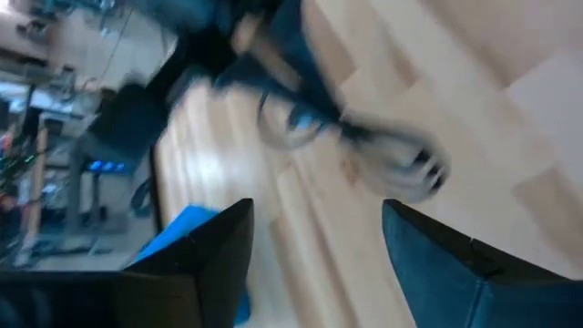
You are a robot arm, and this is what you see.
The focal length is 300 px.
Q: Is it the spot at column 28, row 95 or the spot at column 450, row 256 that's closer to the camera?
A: The spot at column 450, row 256, it seems.
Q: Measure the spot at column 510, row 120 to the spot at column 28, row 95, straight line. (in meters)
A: My estimate is 5.061m.
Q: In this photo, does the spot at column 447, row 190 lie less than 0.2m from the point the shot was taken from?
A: No.
